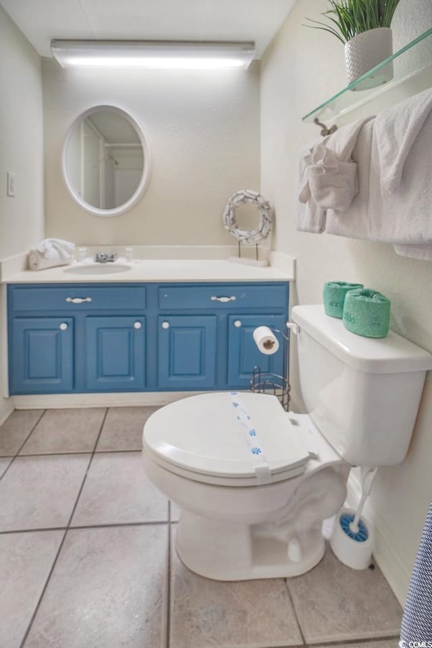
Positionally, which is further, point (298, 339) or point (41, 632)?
point (298, 339)

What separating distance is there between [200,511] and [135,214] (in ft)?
7.14

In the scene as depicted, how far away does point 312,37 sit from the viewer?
1.90 metres

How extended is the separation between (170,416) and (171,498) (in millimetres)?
224

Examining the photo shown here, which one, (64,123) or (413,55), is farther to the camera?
(64,123)

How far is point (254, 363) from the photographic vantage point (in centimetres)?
240

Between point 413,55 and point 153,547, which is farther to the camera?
point 153,547

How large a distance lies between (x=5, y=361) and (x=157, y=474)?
4.82ft

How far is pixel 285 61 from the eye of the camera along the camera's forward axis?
2309mm

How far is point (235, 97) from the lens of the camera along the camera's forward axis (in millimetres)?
2848

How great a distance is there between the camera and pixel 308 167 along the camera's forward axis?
1225 millimetres

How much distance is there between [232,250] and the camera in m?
2.96

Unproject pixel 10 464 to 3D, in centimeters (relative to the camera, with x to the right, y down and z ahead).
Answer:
(-86, 59, 186)

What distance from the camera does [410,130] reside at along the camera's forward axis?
2.91ft

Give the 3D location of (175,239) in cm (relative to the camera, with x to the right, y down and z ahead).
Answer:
(-27, -56, 294)

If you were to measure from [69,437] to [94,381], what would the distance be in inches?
13.9

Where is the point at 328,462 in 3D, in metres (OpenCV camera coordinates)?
(0.31, 0.38, 1.21)

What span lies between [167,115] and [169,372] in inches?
65.0

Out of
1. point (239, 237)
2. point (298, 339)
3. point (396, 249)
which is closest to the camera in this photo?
point (396, 249)

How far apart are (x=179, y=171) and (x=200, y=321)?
113 centimetres

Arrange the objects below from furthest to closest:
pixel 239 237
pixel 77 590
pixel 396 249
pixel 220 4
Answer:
pixel 239 237, pixel 220 4, pixel 77 590, pixel 396 249

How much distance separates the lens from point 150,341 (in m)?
2.36

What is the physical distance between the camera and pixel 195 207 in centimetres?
293
